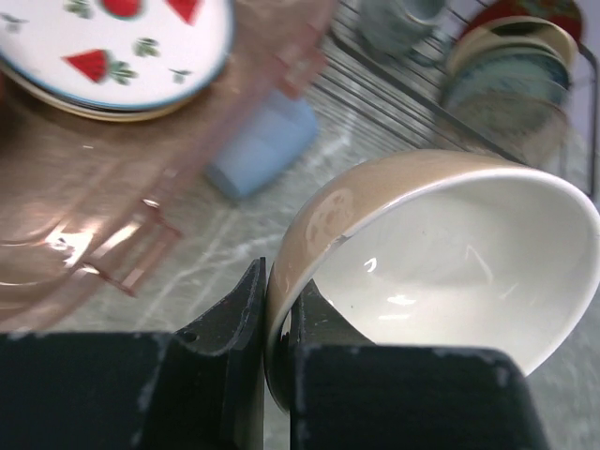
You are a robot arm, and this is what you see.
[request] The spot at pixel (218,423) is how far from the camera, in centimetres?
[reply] Somewhere near 5.4 cm.
